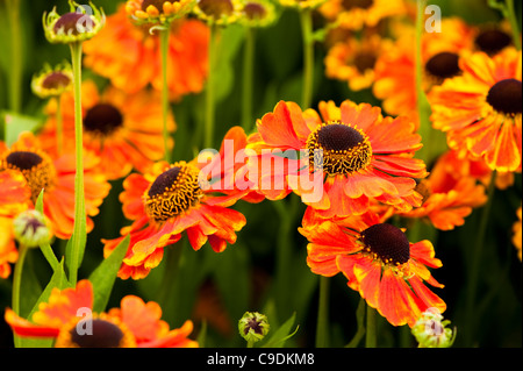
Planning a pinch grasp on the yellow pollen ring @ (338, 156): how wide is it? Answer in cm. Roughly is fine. Roughly 2 cm.
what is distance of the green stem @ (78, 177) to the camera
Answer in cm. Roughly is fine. The green stem @ (78, 177) sits about 32 cm away.
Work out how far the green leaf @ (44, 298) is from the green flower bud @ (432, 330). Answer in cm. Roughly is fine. It comes to 12 cm.
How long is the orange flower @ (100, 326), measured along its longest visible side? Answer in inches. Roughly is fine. Roughly 2 in.
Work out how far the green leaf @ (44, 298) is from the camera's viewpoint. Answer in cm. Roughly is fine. It's roughly 32 cm from the lens.
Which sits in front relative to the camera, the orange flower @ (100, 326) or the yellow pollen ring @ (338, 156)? The orange flower, by the look of it.
